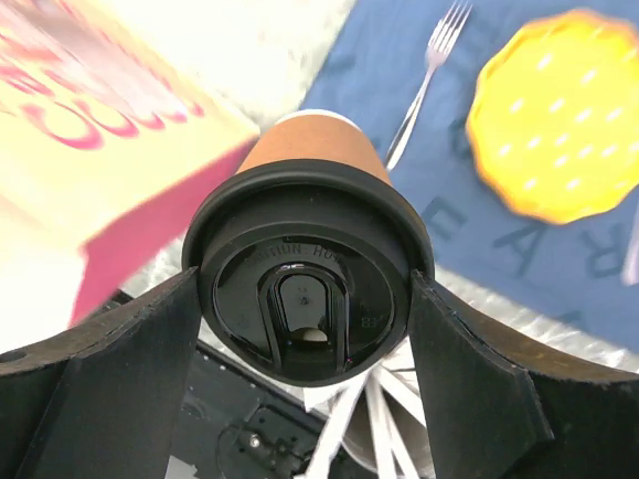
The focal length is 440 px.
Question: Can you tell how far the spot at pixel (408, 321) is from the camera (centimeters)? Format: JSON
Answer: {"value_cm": 14.4}

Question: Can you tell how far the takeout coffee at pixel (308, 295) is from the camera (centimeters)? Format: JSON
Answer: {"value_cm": 14.2}

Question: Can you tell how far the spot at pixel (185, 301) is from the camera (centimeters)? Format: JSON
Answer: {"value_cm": 13.0}

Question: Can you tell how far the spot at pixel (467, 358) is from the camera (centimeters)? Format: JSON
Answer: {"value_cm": 8.8}

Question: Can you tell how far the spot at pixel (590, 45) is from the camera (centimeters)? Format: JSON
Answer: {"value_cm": 41.6}

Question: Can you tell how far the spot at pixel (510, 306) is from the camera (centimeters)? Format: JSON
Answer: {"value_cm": 46.8}

